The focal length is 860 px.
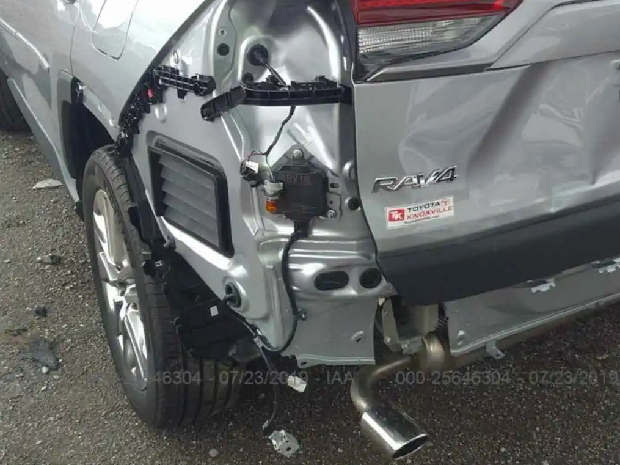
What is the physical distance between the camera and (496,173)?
2.04 meters

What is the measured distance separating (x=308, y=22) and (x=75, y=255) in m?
2.58

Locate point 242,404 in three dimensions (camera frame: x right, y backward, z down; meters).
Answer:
(-0.23, -3.04, 0.59)

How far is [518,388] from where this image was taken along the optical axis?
3.04 meters

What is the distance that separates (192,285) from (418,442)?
32.4 inches

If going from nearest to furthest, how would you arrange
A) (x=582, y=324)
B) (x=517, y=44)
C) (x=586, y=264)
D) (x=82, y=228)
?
(x=517, y=44) → (x=586, y=264) → (x=582, y=324) → (x=82, y=228)

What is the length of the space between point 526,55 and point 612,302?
0.96 m

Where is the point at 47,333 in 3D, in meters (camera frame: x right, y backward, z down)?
(-1.04, -3.57, 0.40)

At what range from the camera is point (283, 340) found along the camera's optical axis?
2120 millimetres

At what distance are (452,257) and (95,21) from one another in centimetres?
142

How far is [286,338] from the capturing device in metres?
2.12

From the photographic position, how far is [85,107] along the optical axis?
3.06 metres

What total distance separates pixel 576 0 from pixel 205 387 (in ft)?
5.29

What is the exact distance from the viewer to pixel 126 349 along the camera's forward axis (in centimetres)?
303

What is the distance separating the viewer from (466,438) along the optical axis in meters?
2.83

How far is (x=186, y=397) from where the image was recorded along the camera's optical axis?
2.73 m

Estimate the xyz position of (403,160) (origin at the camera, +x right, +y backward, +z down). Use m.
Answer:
(0.21, -1.92, -0.16)

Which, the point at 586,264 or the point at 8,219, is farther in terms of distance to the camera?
the point at 8,219

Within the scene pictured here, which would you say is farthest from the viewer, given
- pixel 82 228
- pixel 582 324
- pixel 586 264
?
pixel 82 228

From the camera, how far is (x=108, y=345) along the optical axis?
338 centimetres

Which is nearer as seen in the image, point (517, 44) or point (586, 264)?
point (517, 44)

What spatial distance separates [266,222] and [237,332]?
0.62m

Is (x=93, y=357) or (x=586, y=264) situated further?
(x=93, y=357)
